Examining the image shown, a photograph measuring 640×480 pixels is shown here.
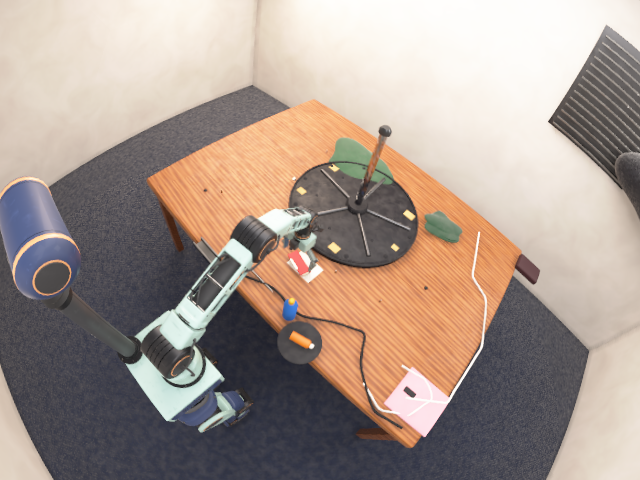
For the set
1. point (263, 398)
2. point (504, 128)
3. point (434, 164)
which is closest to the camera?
point (263, 398)

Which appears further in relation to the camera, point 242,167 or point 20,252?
point 242,167

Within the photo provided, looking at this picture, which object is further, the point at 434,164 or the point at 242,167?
the point at 434,164

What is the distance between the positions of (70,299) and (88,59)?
2.658 m

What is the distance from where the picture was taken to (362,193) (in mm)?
1531

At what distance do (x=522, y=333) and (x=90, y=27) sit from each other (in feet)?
14.828

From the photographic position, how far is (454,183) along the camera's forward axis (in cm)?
253.3

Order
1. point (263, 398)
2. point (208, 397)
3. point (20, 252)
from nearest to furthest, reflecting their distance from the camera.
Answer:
point (20, 252)
point (208, 397)
point (263, 398)

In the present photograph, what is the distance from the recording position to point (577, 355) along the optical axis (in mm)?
2146

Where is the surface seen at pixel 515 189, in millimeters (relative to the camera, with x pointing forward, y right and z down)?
(2127, 1566, -405)

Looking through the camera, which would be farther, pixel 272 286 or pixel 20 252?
pixel 272 286

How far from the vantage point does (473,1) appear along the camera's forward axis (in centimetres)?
149.9

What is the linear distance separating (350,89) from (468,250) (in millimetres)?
1926

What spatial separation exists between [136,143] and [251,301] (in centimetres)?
252.2

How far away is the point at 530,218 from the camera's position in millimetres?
2148

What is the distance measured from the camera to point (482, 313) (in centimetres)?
142.0

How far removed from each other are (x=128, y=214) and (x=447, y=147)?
8.984 feet

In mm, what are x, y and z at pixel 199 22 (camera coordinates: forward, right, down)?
(2438, -1218, -2199)

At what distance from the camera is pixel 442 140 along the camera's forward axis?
238.0cm

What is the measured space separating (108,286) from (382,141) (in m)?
2.061

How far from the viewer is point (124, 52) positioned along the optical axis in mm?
2077

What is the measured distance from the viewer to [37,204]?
12.89 inches

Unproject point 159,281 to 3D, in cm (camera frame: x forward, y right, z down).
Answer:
(199.7, -114.3, 29.6)
